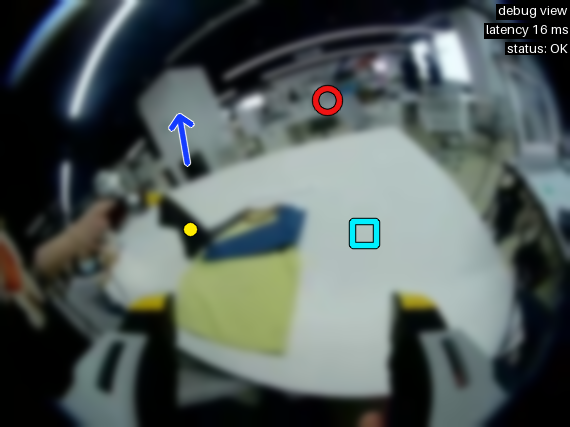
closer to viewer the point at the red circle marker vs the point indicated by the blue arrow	the point at the red circle marker
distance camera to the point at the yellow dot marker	0.502 m
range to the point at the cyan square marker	0.393 m
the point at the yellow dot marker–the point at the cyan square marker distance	0.465 m
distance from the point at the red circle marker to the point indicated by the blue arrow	2.398 m
